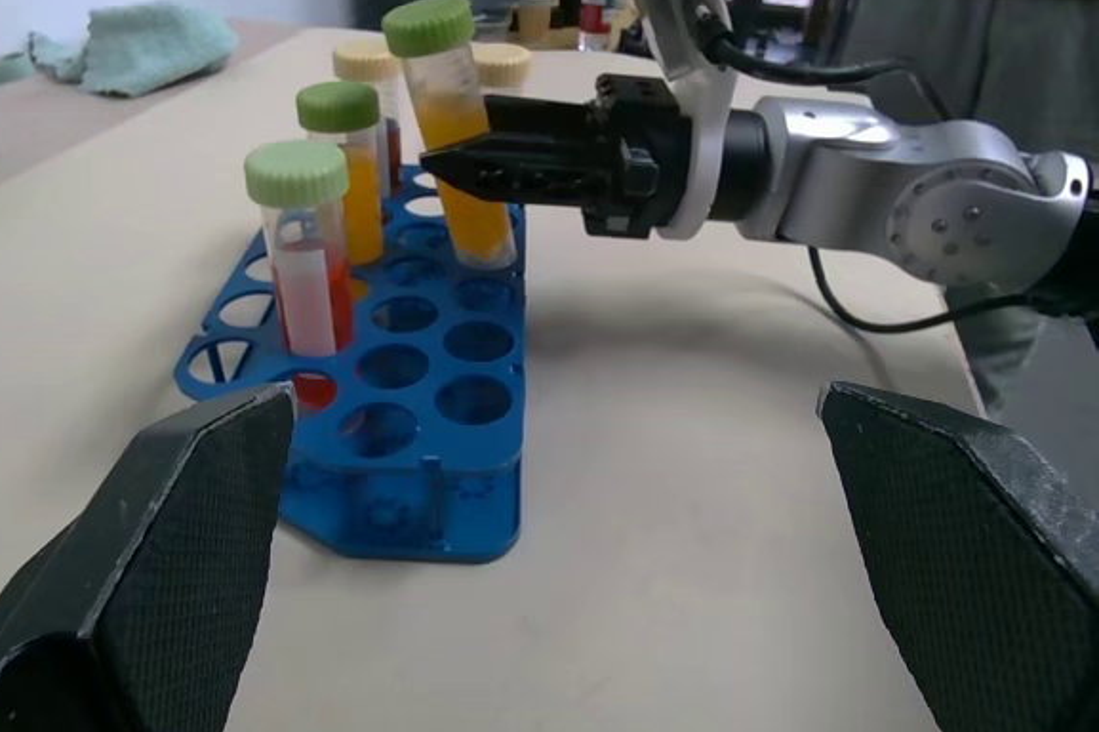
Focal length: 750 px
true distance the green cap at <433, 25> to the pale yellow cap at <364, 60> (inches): 4.4
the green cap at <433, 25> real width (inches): 1.2
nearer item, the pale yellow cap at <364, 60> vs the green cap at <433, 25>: green cap
